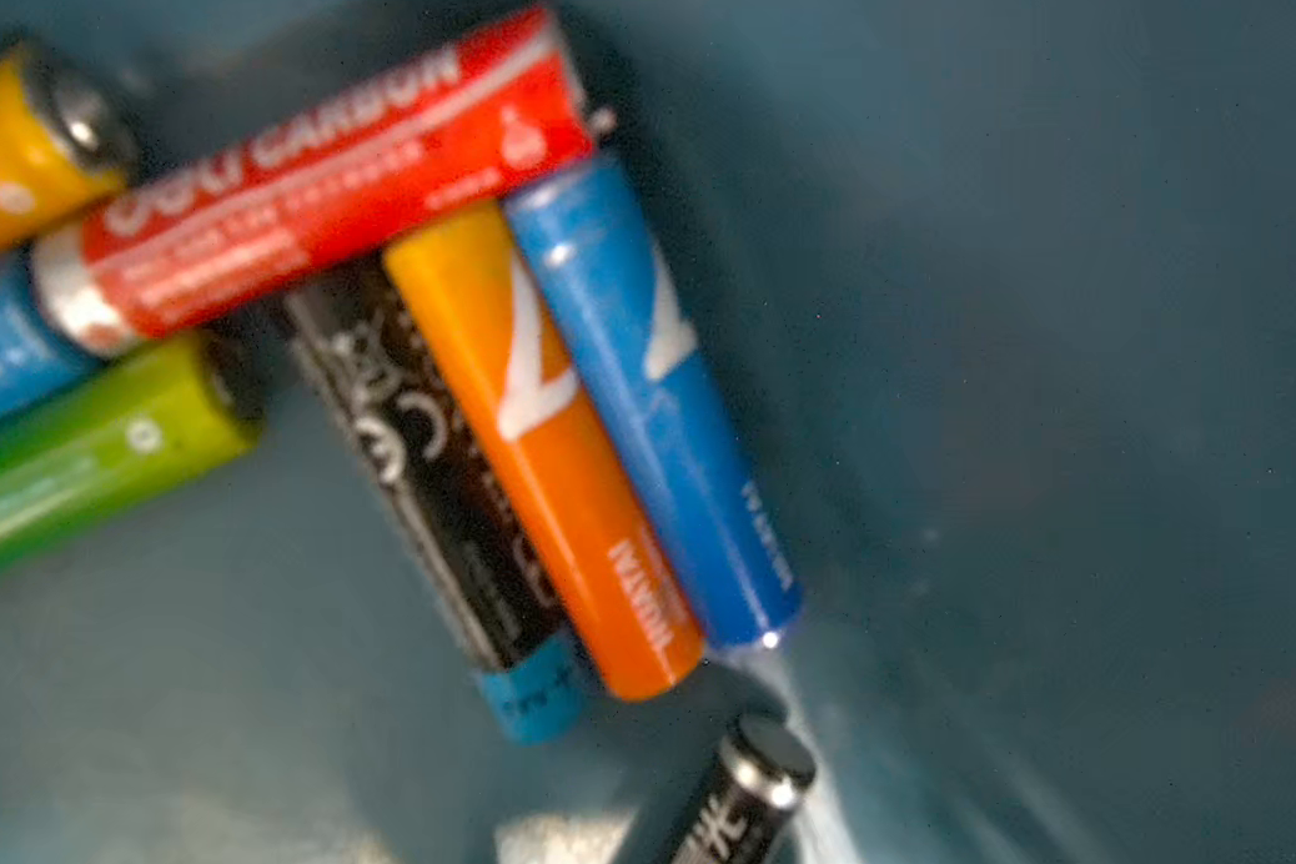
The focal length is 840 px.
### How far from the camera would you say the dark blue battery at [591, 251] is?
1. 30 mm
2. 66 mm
2

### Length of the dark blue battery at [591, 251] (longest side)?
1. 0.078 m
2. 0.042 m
2

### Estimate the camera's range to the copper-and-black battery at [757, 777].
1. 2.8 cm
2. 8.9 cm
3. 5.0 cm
2

